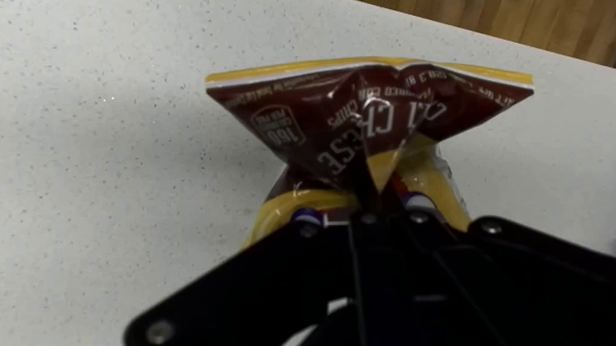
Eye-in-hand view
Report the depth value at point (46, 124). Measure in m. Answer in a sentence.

Measured from the camera, point (46, 124) is 0.378 meters away.

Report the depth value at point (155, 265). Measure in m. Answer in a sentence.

Measured from the camera, point (155, 265) is 0.460 meters away.

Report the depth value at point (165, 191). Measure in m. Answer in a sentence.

Measured from the camera, point (165, 191) is 0.432 meters away.

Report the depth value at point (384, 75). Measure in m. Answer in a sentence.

Measured from the camera, point (384, 75) is 0.144 meters away.

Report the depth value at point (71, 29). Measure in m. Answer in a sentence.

Measured from the camera, point (71, 29) is 0.355 meters away.

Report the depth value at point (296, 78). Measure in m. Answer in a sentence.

Measured from the camera, point (296, 78) is 0.145 meters away.

